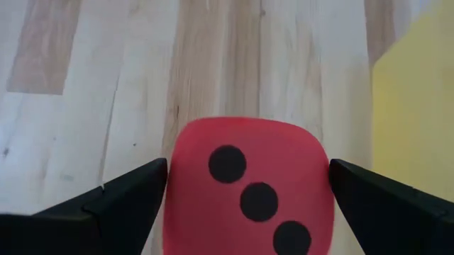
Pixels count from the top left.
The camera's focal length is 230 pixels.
Aligning the claw with the red die at (250, 200) in the end effector's frame takes 0.0 inches left and 0.4 inches down.
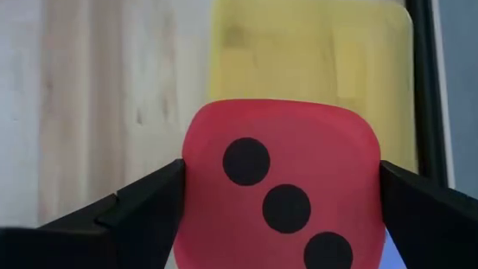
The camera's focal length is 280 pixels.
Aligning the claw with the red die at (282, 220) in the end effector's frame takes 0.0 inches left and 0.4 inches down.
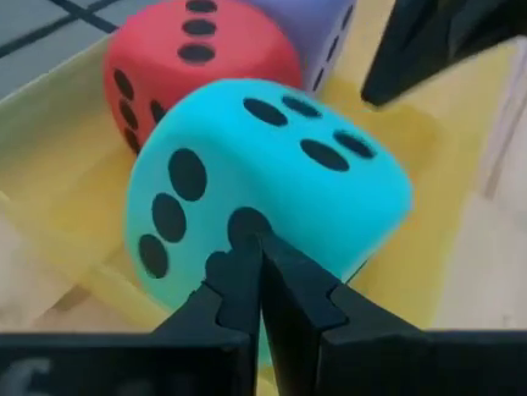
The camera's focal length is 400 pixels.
Aligning the claw with the dice at (201, 39) in the end effector's frame takes 0.9 inches left and 2.1 inches up.
